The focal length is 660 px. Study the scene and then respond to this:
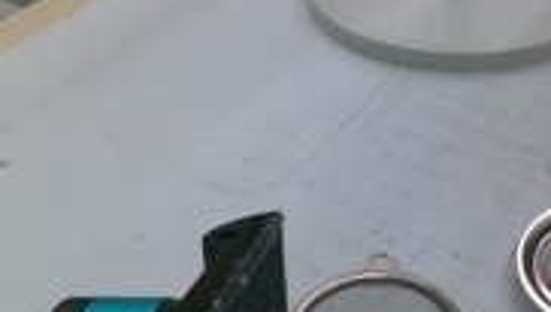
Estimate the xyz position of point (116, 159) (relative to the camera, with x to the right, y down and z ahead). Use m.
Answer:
(-0.080, 0.003, 0.364)

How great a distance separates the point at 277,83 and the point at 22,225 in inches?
6.02

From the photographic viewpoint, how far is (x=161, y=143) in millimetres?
368

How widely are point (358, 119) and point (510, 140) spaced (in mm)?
82

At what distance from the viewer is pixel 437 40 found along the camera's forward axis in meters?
0.383

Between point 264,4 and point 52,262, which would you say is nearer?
point 52,262

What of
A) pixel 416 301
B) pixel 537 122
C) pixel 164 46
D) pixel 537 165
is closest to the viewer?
pixel 416 301

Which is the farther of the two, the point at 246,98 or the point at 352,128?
the point at 246,98

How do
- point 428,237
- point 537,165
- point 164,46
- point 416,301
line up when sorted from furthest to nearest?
point 164,46 > point 537,165 > point 428,237 > point 416,301

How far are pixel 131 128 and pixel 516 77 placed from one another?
0.216m

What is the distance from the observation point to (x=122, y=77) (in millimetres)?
422

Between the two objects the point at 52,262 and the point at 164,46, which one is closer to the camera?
the point at 52,262

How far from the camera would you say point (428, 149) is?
1.087ft

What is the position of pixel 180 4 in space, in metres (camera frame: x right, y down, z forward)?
(-0.061, -0.101, 0.478)

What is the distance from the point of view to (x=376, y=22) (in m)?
0.406

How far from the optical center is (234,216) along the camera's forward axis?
0.317 meters

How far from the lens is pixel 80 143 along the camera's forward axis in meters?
0.379

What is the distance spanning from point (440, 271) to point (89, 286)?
153 millimetres

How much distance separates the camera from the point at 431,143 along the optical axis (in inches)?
13.13

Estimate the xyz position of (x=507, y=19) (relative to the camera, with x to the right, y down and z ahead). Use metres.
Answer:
(0.140, -0.084, 0.392)

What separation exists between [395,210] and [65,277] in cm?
15.0

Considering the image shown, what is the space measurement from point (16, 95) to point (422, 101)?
23.7 cm

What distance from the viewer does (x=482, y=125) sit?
13.31 inches
